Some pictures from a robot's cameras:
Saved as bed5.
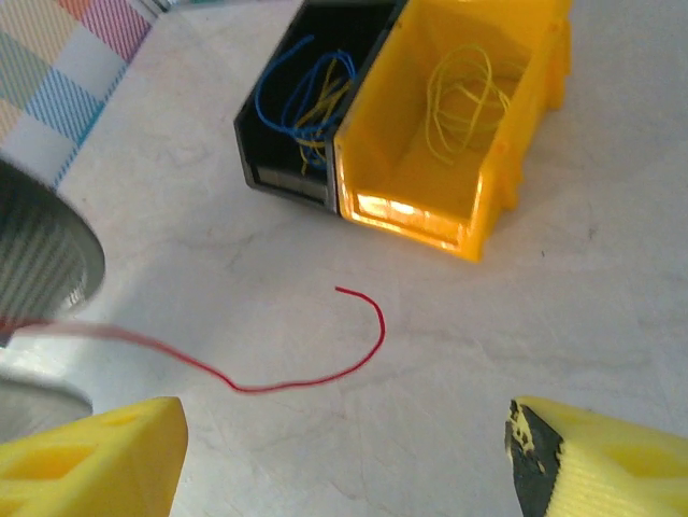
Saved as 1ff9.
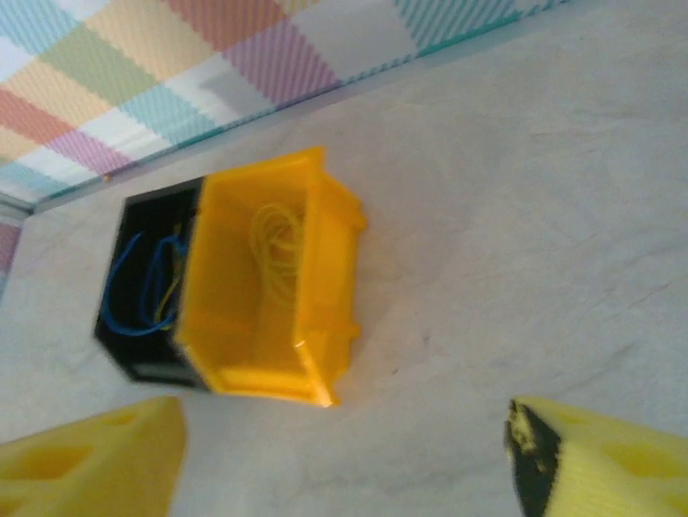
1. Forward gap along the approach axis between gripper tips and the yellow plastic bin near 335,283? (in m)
0.207 metres
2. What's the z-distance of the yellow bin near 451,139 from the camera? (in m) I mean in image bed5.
0.350 metres
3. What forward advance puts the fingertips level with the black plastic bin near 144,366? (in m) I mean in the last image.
0.239 metres
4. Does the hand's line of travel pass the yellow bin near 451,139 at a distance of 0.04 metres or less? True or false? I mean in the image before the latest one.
false
